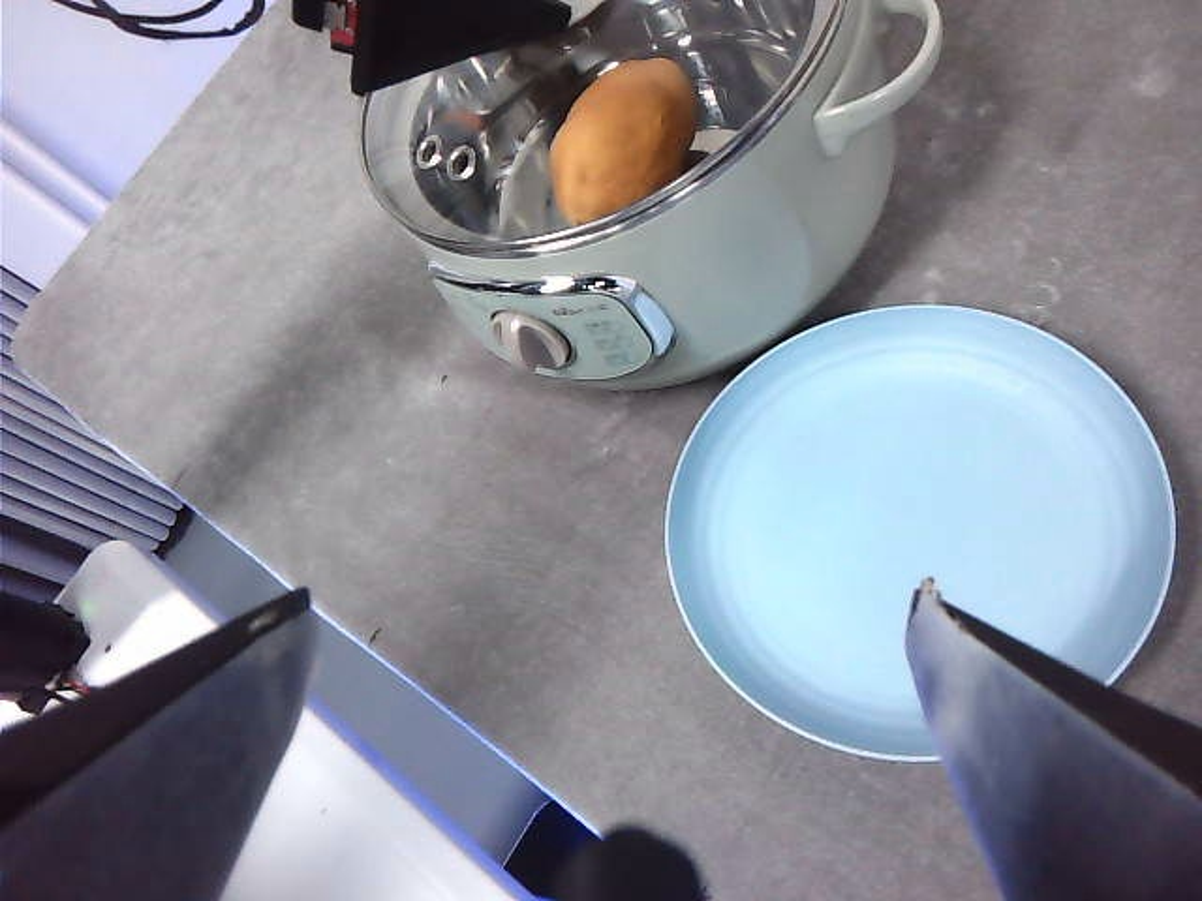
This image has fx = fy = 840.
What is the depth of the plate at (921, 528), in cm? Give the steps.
Real size ≈ 20.1 cm
Edge pixels: (688, 627), (1146, 422)
Apparent size = √((1146 − 688)² + (627 − 422)²) = 502 px
Depth = focal length × real size / apparent size = 840 × 20.1 / 502 = 33.6 cm
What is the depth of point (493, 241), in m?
0.358
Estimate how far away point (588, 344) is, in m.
0.382
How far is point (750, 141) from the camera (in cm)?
32.3
